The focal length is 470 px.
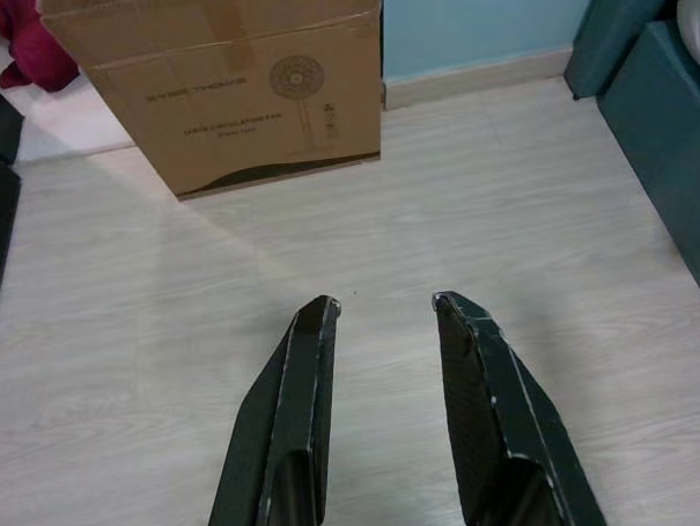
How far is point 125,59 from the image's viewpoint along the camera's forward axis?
2.100 feet

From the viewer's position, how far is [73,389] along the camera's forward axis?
82.7 cm

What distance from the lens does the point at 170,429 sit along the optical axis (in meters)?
0.786

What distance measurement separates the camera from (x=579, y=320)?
0.821 m

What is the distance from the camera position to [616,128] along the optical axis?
36.86 inches

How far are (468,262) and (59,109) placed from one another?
3.090 feet

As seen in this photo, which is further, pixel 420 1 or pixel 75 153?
pixel 75 153

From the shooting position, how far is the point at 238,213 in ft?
3.076

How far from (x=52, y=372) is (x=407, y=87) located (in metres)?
0.854

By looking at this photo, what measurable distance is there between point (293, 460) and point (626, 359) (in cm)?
87.2

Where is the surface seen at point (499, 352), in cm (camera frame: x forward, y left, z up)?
(7.9, -2.5, -1.5)

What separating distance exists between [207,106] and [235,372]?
43.5 centimetres

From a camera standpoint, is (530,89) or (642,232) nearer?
(642,232)

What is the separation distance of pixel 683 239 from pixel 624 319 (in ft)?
0.590

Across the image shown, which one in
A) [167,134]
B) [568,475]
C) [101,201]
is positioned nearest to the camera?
[568,475]

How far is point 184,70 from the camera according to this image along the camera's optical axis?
0.674 metres

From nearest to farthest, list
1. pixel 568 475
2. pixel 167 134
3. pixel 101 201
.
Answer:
pixel 568 475 < pixel 167 134 < pixel 101 201

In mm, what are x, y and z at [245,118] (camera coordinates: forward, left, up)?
(780, 169, 234)

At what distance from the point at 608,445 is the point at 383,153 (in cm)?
65.1

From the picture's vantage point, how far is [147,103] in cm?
71.5

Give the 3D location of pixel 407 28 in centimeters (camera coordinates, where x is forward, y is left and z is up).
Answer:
(86.2, -10.5, 42.4)

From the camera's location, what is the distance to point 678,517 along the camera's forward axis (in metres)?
0.682
